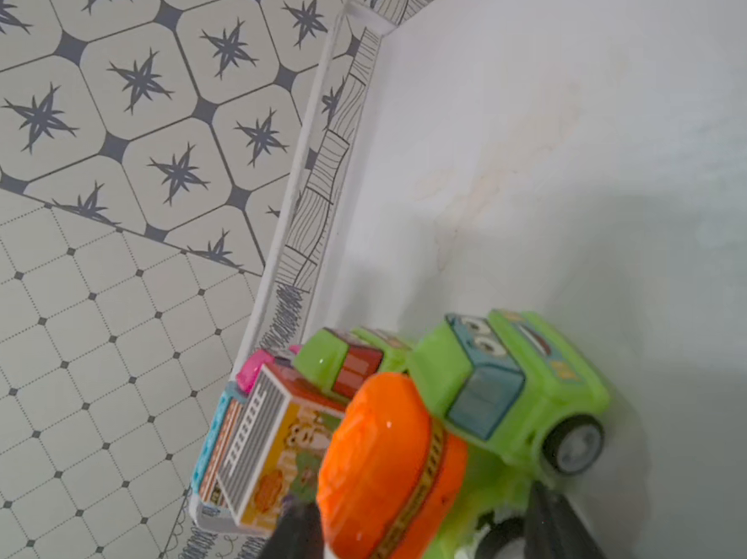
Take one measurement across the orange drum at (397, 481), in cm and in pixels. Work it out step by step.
Actual size ≈ 2.5 cm
Edge pixels: (330, 444), (449, 510)
Apparent size = √((449 − 330)² + (510 − 444)²) = 136 px
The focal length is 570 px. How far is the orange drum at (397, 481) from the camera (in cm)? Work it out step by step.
Depth = focal length × actual size ÷ apparent size = 570 × 2.5 ÷ 136 = 10.5 cm
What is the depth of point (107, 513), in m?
0.515
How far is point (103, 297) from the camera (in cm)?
49.5
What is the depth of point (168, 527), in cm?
54.2
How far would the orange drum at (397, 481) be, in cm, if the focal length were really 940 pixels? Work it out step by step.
Depth = focal length × actual size ÷ apparent size = 940 × 2.5 ÷ 136 = 17.3 cm
